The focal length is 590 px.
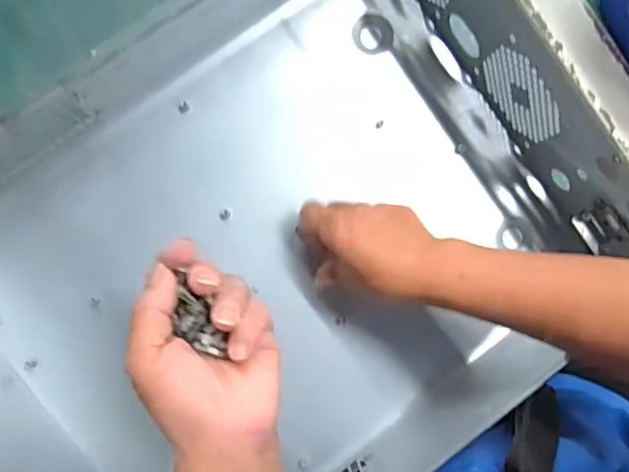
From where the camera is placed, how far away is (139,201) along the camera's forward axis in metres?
0.455

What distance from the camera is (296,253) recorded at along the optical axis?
0.463 m

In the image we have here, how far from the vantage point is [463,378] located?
44.3cm

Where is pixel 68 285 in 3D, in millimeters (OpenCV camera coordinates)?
(-180, 39, 452)

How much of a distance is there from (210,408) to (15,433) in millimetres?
181

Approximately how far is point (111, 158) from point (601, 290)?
0.343m

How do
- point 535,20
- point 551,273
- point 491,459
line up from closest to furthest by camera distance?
point 551,273
point 491,459
point 535,20

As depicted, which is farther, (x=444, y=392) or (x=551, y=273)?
(x=444, y=392)

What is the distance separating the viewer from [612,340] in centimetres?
30.0

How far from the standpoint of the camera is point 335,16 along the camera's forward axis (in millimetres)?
468

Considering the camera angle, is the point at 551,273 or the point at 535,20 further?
the point at 535,20

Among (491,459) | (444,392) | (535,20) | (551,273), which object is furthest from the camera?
(535,20)

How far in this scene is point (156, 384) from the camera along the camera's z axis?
289mm

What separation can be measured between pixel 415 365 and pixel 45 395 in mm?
279

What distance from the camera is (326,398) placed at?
0.462 m

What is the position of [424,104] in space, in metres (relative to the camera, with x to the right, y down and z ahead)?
(0.090, -0.104, 0.467)

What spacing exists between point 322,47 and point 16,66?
227 mm

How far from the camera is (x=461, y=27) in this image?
17.56 inches

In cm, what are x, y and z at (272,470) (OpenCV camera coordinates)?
(-2.0, 12.2, 30.1)

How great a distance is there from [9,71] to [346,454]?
38.2cm

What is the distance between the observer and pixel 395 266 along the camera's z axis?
373 millimetres

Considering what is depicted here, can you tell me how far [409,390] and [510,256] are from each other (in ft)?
0.536

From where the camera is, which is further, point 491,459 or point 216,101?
point 216,101
